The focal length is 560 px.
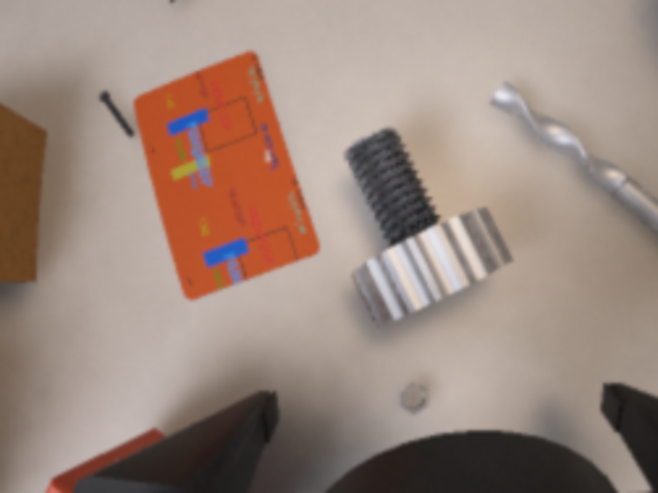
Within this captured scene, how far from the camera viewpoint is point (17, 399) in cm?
20.3

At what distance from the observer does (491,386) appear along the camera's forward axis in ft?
0.619

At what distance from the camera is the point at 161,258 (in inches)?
8.06

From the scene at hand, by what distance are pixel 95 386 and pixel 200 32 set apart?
0.147 m

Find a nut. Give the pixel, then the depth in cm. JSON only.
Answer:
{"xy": [418, 407], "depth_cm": 18.5}

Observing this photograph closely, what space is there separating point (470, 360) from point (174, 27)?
0.586 ft

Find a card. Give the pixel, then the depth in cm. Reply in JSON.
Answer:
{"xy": [224, 177], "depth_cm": 20.6}

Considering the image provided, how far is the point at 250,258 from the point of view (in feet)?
0.659

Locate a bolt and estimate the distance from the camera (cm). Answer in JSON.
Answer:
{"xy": [405, 216], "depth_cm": 16.7}

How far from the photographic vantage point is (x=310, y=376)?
0.195 metres

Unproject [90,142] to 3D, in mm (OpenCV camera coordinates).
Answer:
(-99, -43, 214)

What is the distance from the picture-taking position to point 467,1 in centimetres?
20.8

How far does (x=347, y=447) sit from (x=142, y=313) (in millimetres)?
91

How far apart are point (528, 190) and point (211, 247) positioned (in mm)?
119

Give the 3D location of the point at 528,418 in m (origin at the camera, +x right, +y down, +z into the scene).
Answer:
(0.072, 0.063, 0.186)

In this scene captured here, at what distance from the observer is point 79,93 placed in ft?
0.712

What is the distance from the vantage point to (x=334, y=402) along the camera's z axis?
0.193 meters
